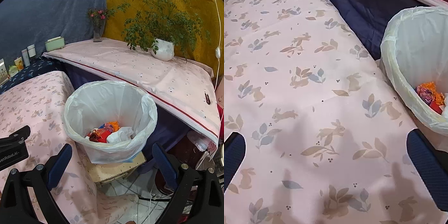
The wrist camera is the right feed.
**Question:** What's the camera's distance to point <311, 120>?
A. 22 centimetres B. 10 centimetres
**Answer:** A.

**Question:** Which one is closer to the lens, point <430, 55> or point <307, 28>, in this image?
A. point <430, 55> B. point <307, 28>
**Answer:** B.

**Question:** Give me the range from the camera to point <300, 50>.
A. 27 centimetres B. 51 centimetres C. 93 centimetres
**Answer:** A.

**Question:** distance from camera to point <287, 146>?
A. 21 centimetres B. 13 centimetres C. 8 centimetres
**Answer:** A.

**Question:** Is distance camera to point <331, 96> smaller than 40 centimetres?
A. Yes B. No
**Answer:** A.

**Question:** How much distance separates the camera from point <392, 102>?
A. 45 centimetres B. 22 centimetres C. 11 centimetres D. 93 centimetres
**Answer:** B.

